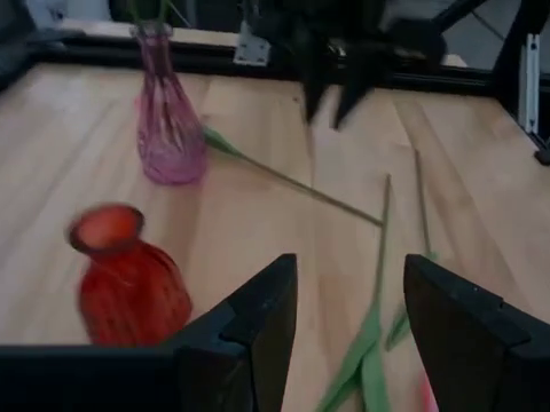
With y growing downward, would a filter keeping objects whose y is smaller than the y of the red vase at [134, 299] keep the pink vase at [171, 127]?
yes

If you had to point to where the red vase at [134, 299] is, would you point right or left of centre?
left

Was the camera aimed too far left to have the red vase at [134, 299] centred?
no

If this image were a map with north pointing down, which of the pink vase at [171, 127] or the red vase at [134, 299] would lie further north?
the red vase

